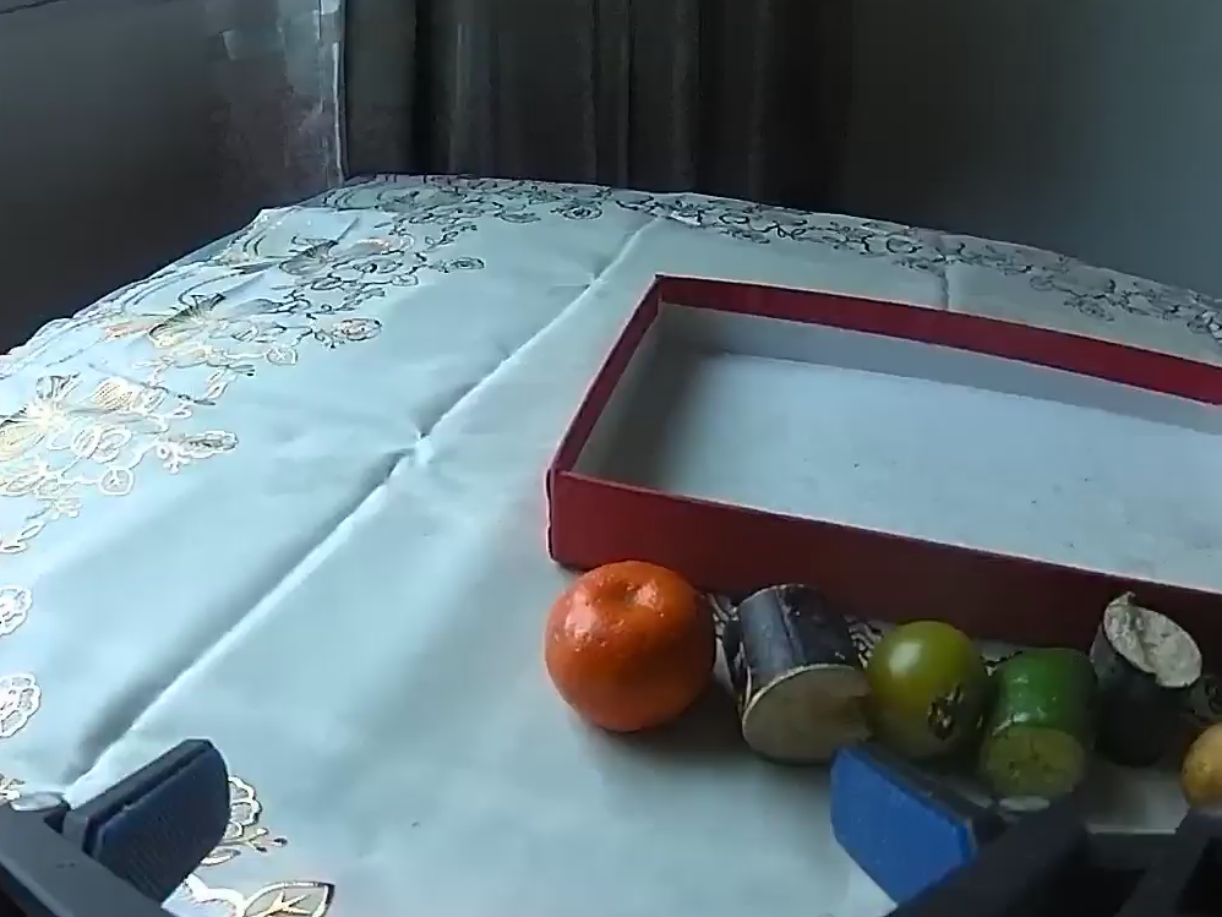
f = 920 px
1. The small orange seen at (627,642) is fixed. To meet it, should the red box seen at (987,476) go farther from the camera or closer to the camera? Reply with one of those two words.
closer
2. Is the small orange seen at (627,642) narrow enough for a 3 cm grip?
No.
3. For the red box seen at (987,476) to end up at the small orange seen at (627,642), does it shift right or left?
left
4. Which direction on screen, down or up, brings the small orange seen at (627,642) to the red box seen at (987,476)?
up
